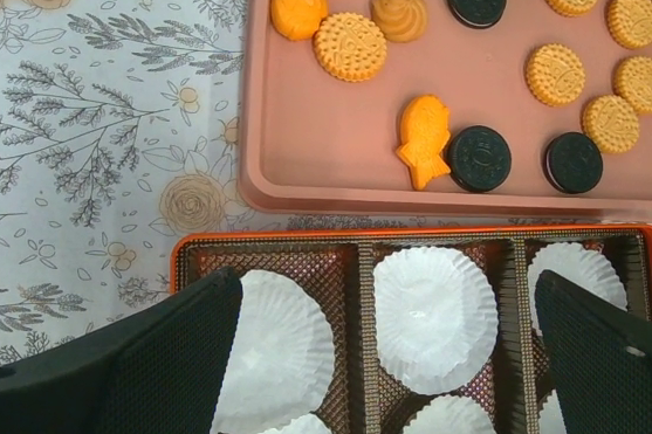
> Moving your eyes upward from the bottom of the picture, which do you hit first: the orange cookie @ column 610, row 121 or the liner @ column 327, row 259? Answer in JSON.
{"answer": "the liner"}
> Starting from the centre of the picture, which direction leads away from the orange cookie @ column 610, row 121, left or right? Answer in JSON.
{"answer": "left"}
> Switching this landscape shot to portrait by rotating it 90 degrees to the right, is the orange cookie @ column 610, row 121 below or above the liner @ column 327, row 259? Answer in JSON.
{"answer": "below"}
